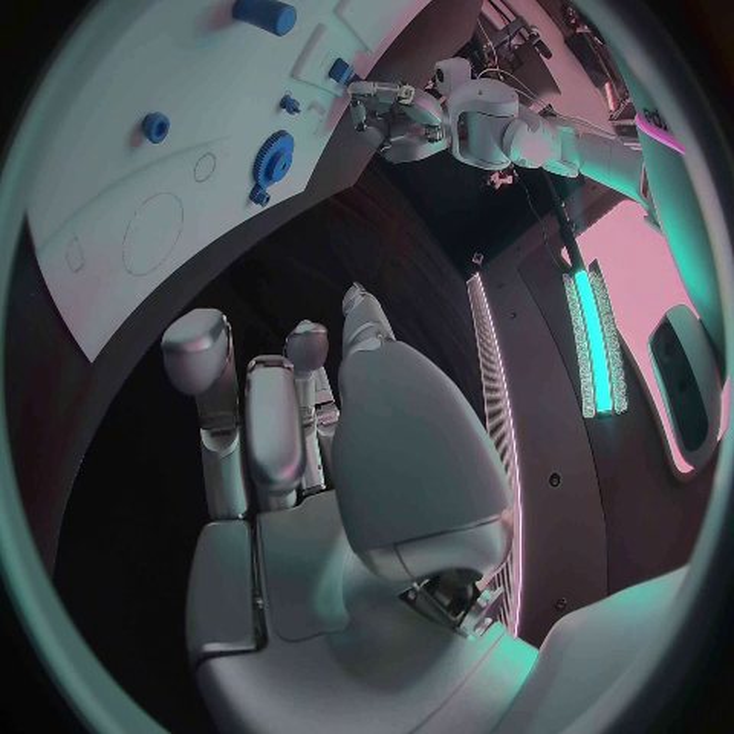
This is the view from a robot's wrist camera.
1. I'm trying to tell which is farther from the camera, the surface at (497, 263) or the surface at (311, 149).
the surface at (497, 263)
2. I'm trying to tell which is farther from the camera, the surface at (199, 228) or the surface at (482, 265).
the surface at (482, 265)
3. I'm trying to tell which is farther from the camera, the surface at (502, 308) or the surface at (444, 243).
the surface at (444, 243)
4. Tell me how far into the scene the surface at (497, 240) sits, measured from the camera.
6.5 feet
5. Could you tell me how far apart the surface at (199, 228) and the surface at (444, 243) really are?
8.5 feet
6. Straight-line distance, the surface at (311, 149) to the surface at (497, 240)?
8.6 feet
